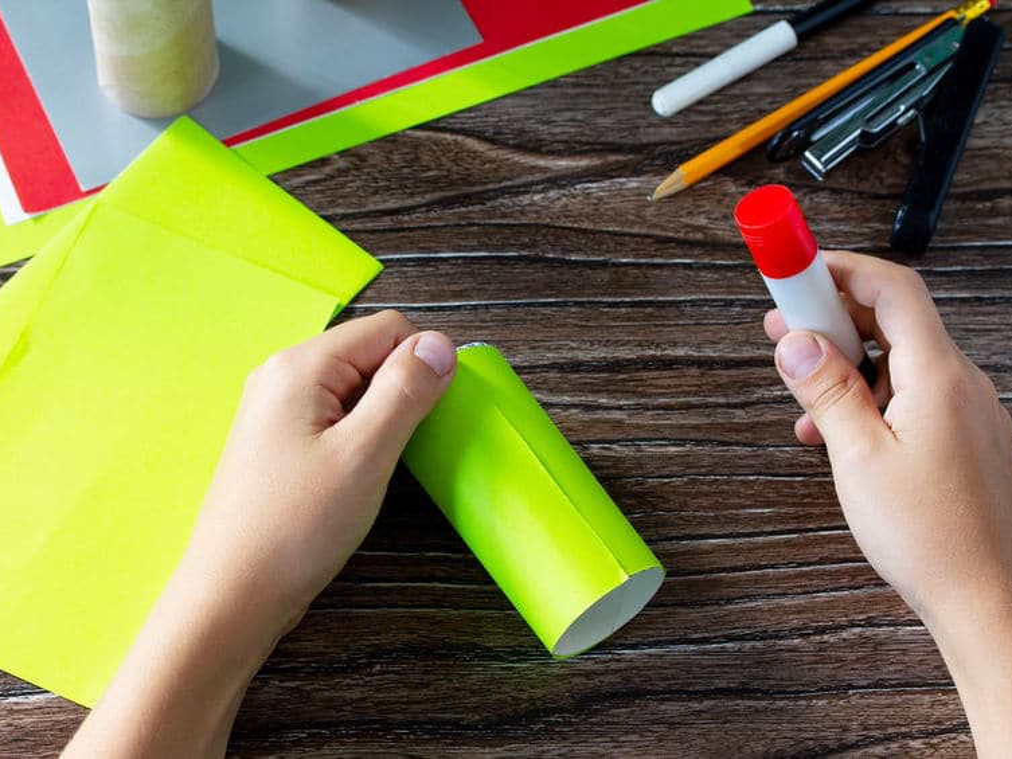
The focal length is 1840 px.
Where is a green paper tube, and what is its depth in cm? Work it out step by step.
Pixel: (530, 507)
Edge pixels: (449, 388), (613, 630)
Span in the image = √((613 − 449)² + (630 − 388)²) = 292 px
Actual span ≈ 8.7 cm
Depth = focal length × actual span ÷ span in the image = 1840 × 8.7 ÷ 292 = 54.8 cm
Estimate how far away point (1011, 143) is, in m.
0.654
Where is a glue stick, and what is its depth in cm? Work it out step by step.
Pixel: (798, 270)
Edge pixels: (750, 192), (871, 386)
Span in the image = √((871 − 750)² + (386 − 192)²) = 229 px
Actual span ≈ 6.5 cm
Depth = focal length × actual span ÷ span in the image = 1840 × 6.5 ÷ 229 = 52.2 cm
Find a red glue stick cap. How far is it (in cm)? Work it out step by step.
Pixel: (774, 231)
Edge pixels: (754, 190), (796, 273)
Span in the image = √((796 − 754)² + (273 − 190)²) = 93 px
Actual span ≈ 2.6 cm
Depth = focal length × actual span ÷ span in the image = 1840 × 2.6 ÷ 93 = 51.4 cm
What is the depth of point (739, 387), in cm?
61.1
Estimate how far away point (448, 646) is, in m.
0.566
